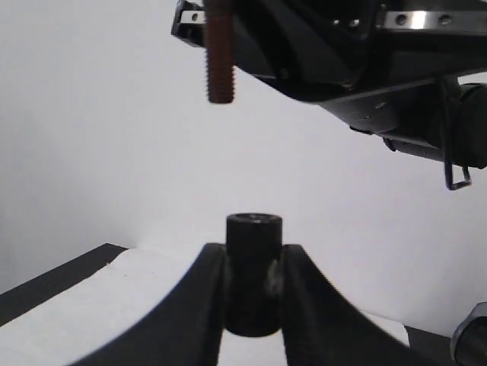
Operator: How wide do my fingers need to spread to hold the black sleeve?
1. 1.5 centimeters 2. 2.9 centimeters
Robot: 1.
Operator: how long is the black sleeve actually, not in the image
1. 3.3 centimeters 2. 6.6 centimeters
Robot: 1.
Operator: How far is the black sleeve from where the picture was taken?
1. 46.6 centimeters 2. 99.0 centimeters 3. 10.3 centimeters 4. 21.9 centimeters
Robot: 3.
